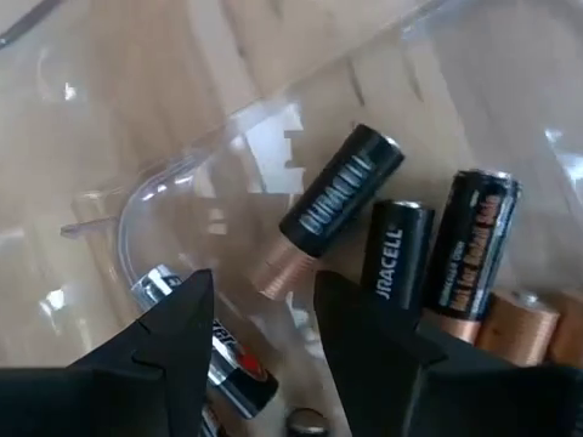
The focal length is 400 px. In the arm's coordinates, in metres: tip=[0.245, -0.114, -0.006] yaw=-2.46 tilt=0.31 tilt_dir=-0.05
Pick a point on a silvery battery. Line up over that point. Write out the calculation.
Silvery battery: at (225, 352)
Where the gripper would land: (272, 285)
Offset right in the picture ~ -0.012 m
Offset up in the picture ~ -0.020 m
Picture right, in the arm's axes = (cos(yaw), sin(yaw)) = (cos(-2.46), sin(-2.46)) = (-0.777, -0.630)
Picture up, in the arm's axes = (-sin(yaw), cos(yaw)) = (0.630, -0.777)
Move = offset right * picture right + offset up * picture up = -0.012 * (-0.777, -0.630) + (-0.020) * (0.630, -0.777) = (-0.003, 0.023) m
Goal = tip + move = (0.245, -0.114) + (-0.003, 0.023) = (0.242, -0.091) m
Distance to move = sqrt((-0.003)**2 + 0.023**2) = 0.023 m
Already lined up (within 0.02 m)? 0.023 >= 0.02, so no
